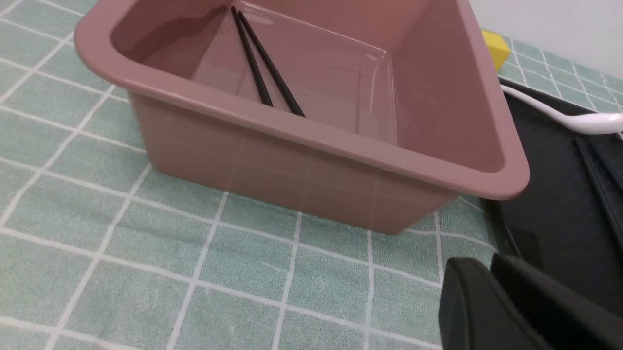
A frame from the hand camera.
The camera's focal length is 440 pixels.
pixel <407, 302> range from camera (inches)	10.2
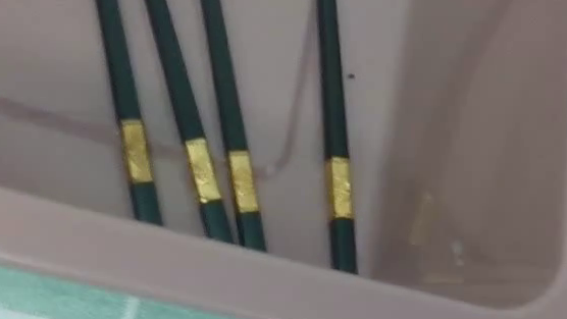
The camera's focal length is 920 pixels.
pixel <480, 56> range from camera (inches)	11.3
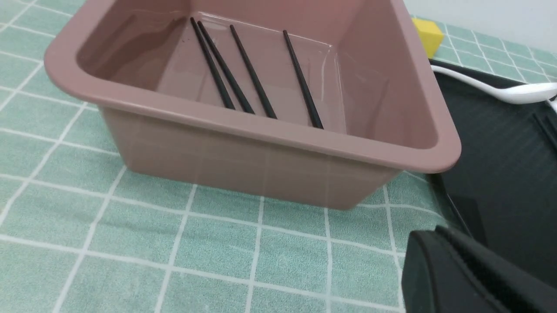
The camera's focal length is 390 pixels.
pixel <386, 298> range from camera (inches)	9.8
